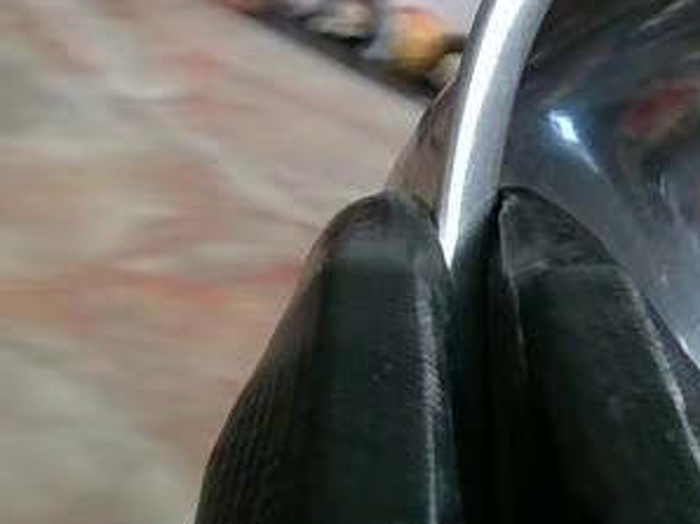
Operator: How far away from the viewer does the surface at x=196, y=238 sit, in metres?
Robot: 0.497 m
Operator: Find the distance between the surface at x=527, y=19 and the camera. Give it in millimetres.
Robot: 102 mm
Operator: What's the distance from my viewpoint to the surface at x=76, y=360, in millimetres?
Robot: 371 mm
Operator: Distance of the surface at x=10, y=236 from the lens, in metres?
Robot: 0.418 m
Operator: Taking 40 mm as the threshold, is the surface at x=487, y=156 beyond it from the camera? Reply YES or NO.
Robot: YES
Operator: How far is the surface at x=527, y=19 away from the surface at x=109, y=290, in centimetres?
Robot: 34.5 cm
